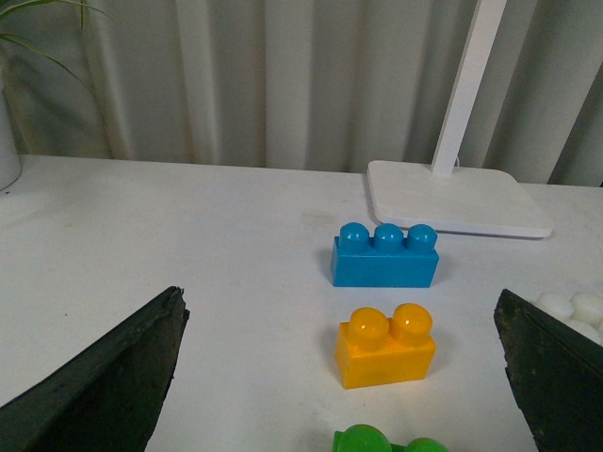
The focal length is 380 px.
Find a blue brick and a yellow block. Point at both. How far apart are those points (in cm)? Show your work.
Blue brick: pixel (386, 259), depth ≈ 35.0 cm
Yellow block: pixel (380, 350), depth ≈ 25.8 cm
Difference in the image plane ≈ 6.1 cm
Depth difference = 35.0 − 25.8 = 9.2 cm
Total distance = √(difference in the image plane² + depth difference²) = √(6.1² + 9.2²) = 11.0 cm
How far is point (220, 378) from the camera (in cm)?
28.0
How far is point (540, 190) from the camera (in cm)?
57.5
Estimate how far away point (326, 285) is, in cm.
37.1
